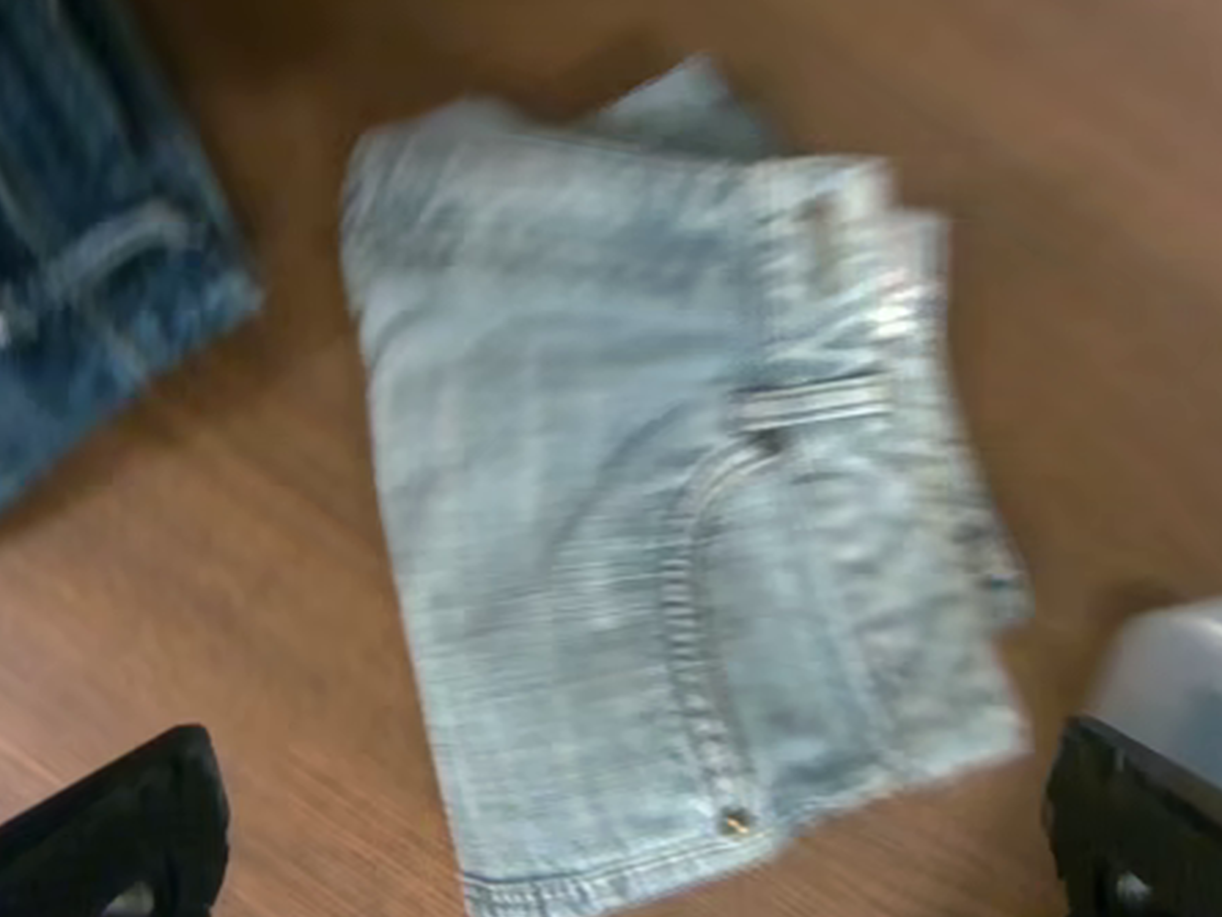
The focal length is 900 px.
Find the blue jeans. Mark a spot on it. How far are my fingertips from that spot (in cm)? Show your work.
Where the fingertips would meet: pixel (635, 771), depth ≈ 9.5 cm
Blue jeans: pixel (709, 586), depth ≈ 26.5 cm
Forward = object depth - fingertip depth = 26.5 - 9.5 = 17.0 cm
Right of the fingertips ≈ 2.0 cm
Down from the fingertips ≈ 0.5 cm
Straight-line distance = √(forward² + right² + down²) = √(17.0² + 2.0² + 0.5²) = 17.1 cm
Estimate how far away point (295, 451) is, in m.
0.293
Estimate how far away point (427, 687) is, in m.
0.248
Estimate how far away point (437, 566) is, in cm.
25.1
